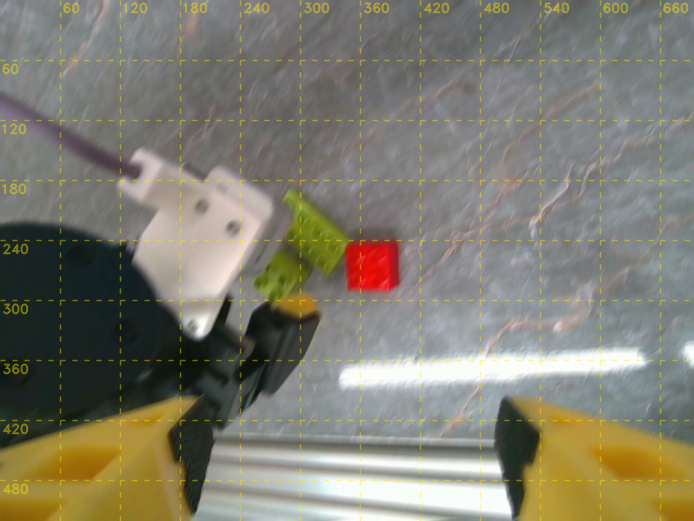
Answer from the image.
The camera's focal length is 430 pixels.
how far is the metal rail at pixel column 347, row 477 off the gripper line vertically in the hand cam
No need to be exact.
Around 240 millimeters down, I think.

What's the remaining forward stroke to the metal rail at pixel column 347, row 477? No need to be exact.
Close to 163 millimeters.

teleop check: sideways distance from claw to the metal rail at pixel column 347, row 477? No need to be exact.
Should be 4 millimeters to the left.

